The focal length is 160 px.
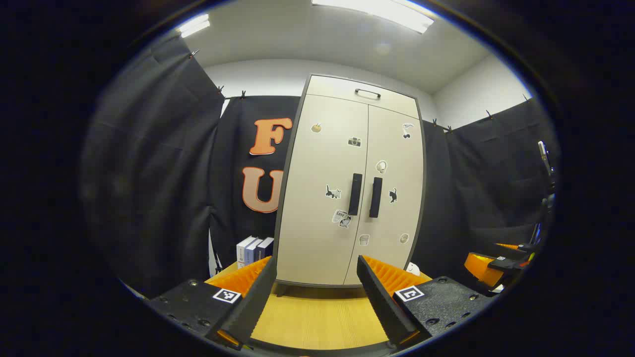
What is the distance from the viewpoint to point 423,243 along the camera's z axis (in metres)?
0.952

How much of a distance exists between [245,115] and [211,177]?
578 mm

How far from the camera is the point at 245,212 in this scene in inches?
37.93

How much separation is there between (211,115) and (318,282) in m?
1.286

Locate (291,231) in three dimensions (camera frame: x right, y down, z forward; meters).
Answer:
(-0.078, 0.186, 0.488)

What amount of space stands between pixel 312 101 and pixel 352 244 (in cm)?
61.0

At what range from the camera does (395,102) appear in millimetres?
561

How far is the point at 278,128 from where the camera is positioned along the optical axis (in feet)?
3.273

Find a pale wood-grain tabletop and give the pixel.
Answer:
(317, 317)

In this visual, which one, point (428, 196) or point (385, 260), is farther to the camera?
point (428, 196)

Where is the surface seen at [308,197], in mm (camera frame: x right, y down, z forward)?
(-23, 57, 500)

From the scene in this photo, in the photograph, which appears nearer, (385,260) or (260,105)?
(385,260)

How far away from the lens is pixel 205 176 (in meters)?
0.884

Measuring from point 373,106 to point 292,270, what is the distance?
2.541ft

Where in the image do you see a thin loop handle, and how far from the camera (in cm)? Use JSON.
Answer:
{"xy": [367, 93], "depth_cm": 56.1}

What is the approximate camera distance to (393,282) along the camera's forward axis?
3.37 inches

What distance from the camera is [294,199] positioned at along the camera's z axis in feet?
1.632

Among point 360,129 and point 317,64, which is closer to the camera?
point 360,129

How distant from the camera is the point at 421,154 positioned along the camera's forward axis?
527mm
